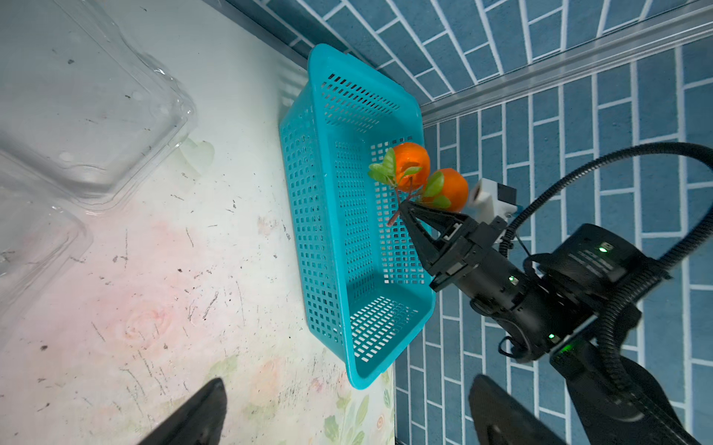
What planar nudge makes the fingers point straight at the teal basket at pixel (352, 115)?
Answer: right by 7 mm; up by 73 mm
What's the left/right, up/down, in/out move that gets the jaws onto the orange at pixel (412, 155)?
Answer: right by 84 mm; up by 31 mm; forward by 277 mm
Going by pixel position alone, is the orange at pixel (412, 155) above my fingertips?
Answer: yes
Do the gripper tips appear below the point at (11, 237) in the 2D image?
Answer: yes
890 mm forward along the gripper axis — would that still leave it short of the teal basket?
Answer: no
